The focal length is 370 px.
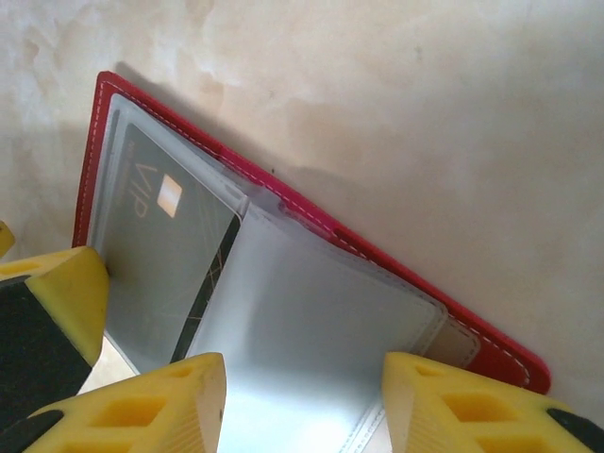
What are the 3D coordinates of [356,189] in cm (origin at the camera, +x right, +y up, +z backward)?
(1.4, 1.0, -9.4)

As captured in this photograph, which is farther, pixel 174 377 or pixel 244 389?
pixel 244 389

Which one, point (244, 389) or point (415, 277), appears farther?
point (244, 389)

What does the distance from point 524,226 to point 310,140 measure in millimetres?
55

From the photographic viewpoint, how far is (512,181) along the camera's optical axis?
3.01 inches

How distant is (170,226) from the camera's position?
0.392ft

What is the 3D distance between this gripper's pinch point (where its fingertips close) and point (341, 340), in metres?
0.012

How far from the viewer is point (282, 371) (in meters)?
0.104

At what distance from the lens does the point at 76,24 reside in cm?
14.2

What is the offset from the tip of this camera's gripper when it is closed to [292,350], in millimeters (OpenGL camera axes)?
(-3, 2, -8)

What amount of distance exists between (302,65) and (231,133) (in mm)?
30

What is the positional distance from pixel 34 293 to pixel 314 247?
7.7cm

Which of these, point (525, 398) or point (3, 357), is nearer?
point (525, 398)

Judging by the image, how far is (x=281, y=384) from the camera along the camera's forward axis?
0.106 meters

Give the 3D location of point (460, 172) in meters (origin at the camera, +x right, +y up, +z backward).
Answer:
(0.035, 0.013, -0.081)

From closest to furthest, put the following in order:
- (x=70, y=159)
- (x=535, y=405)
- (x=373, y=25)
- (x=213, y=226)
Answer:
(x=535, y=405) → (x=373, y=25) → (x=213, y=226) → (x=70, y=159)

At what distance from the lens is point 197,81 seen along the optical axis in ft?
0.379

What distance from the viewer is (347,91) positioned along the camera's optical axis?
0.091 m

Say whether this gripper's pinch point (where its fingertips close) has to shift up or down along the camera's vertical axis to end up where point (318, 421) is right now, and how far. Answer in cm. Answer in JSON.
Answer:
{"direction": "down", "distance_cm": 1.8}

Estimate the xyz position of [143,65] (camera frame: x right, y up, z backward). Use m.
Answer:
(-0.054, 0.057, -0.126)

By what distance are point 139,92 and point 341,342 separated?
10.5cm

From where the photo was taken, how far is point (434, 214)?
86mm

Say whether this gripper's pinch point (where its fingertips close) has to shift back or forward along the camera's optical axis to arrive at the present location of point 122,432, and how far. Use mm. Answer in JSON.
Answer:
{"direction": "back", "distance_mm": 35}

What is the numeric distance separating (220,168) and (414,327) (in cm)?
6.8

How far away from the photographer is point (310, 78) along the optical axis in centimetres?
9.6

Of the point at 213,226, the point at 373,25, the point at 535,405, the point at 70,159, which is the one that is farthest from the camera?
the point at 70,159

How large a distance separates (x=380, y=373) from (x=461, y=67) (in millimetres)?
74
